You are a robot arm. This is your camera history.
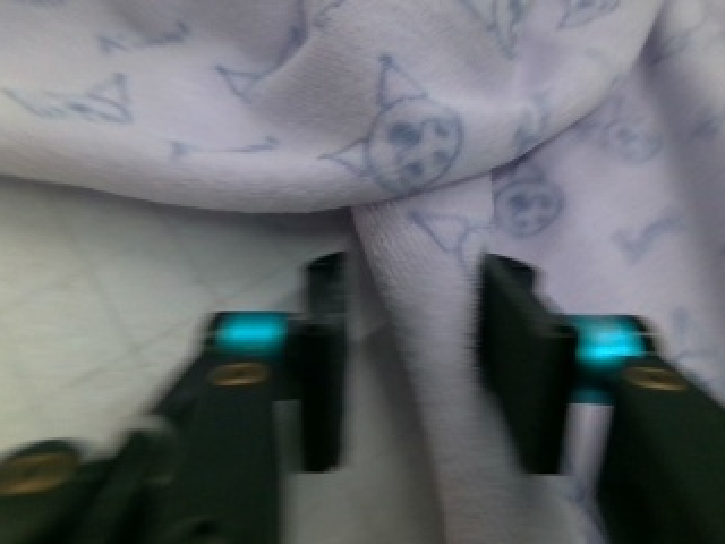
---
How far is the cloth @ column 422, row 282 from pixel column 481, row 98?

4.5 cm.

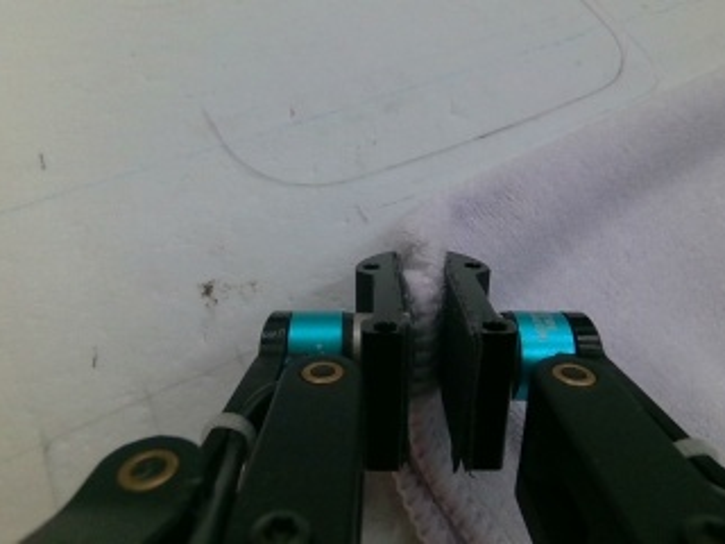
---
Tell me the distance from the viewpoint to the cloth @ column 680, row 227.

13.6 cm.

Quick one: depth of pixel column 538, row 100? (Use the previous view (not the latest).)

11.9 cm.

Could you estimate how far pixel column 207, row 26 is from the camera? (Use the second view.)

15.4 cm.

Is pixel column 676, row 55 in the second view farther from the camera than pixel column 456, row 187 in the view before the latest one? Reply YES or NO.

YES.

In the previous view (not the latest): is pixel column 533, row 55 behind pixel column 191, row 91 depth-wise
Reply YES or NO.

YES.

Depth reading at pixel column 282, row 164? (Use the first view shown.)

9.4 cm.

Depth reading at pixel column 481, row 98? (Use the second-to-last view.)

10.8 cm.

